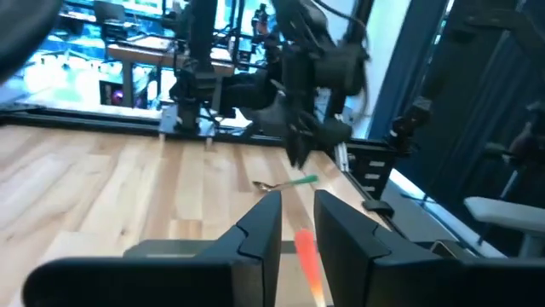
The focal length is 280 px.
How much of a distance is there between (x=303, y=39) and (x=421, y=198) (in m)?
2.379

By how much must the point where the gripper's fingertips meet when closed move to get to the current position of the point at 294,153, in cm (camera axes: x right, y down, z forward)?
(2.6, -2.4, 39.4)

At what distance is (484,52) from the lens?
1915mm

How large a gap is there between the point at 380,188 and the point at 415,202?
1.798 meters

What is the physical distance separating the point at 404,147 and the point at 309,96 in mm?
489

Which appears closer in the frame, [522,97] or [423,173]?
[522,97]

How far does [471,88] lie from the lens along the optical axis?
6.558ft

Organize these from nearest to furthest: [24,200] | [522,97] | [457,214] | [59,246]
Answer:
[59,246] → [24,200] → [522,97] → [457,214]

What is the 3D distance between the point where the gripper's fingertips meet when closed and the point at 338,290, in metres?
0.037

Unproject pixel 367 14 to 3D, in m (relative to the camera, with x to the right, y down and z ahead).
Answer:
(0.211, -0.323, 0.622)

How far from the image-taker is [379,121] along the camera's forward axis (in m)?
3.131

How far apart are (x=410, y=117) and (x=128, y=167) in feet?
2.337

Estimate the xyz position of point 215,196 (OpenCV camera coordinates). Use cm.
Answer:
(-10.0, 6.9, 47.4)

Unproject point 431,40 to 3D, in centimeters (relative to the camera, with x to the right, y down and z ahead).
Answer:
(142.9, -105.6, 248.8)

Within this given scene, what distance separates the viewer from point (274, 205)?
90mm

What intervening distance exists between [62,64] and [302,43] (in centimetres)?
464.8

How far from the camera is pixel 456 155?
2118mm

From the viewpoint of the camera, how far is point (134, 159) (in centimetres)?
53.4

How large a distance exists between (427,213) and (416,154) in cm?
53.2

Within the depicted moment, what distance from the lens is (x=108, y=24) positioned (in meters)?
3.564

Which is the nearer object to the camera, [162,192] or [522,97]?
[162,192]

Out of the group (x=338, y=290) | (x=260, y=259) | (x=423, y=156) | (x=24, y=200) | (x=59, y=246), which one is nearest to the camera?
(x=260, y=259)

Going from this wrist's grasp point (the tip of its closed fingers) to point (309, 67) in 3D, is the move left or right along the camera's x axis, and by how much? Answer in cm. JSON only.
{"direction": "right", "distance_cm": 4.4}

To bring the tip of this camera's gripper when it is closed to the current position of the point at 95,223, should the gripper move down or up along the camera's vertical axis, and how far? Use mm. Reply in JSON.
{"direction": "down", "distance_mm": 71}

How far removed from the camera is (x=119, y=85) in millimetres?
2301

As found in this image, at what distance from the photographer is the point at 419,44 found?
8.599 ft

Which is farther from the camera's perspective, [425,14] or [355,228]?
[425,14]
